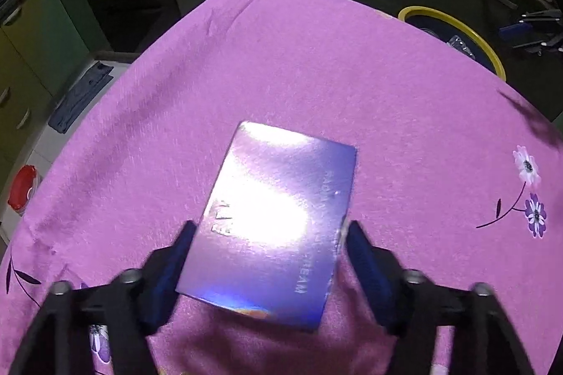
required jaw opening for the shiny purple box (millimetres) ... 53
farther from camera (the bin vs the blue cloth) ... blue cloth
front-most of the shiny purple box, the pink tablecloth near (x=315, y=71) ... shiny purple box
